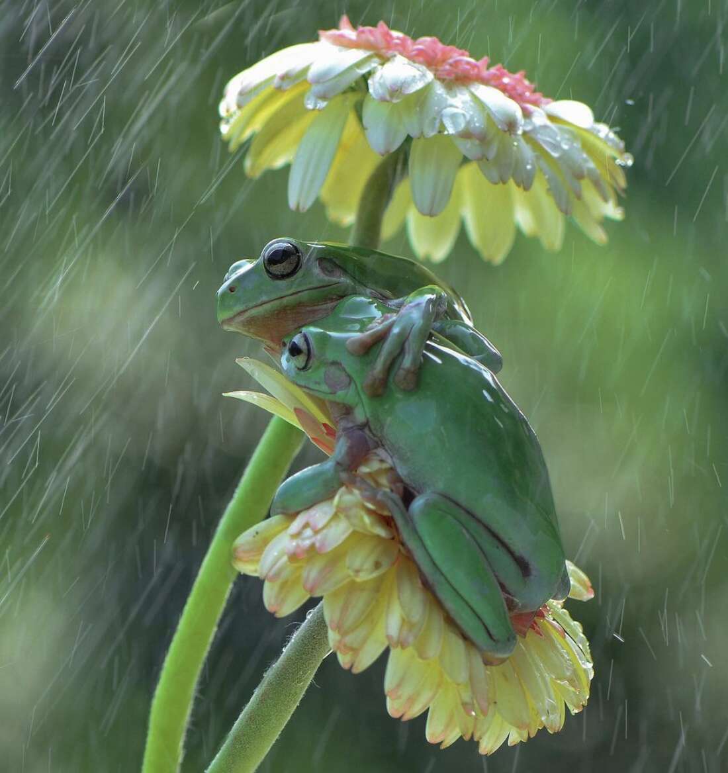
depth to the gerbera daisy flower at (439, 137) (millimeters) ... 342
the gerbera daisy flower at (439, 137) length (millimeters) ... 85
